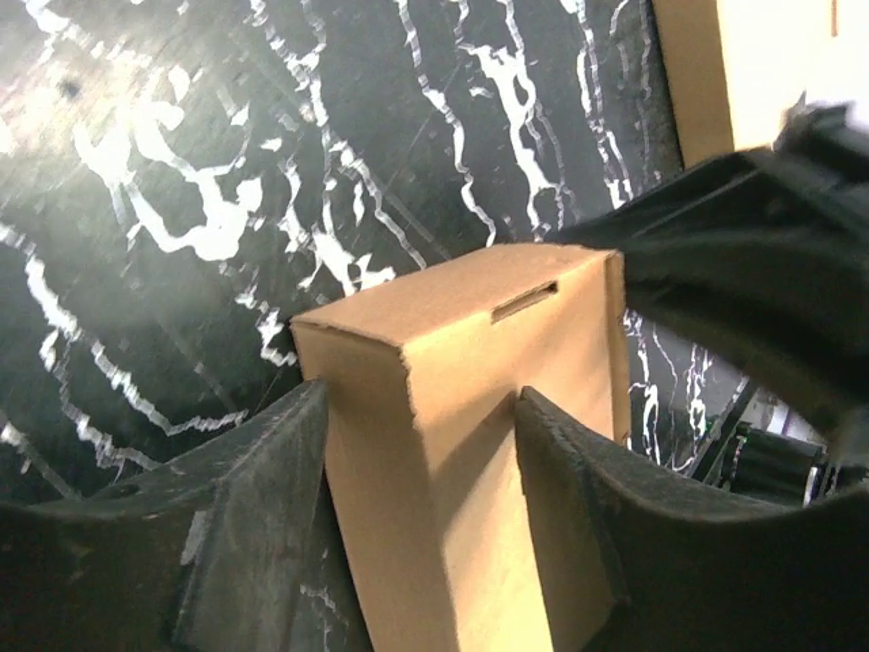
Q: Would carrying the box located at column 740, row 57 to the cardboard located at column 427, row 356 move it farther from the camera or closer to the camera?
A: Closer.
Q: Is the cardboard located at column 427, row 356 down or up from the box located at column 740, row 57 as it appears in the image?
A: Down.
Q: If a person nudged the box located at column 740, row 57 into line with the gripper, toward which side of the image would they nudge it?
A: Left.
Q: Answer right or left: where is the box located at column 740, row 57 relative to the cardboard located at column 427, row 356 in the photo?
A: Right.
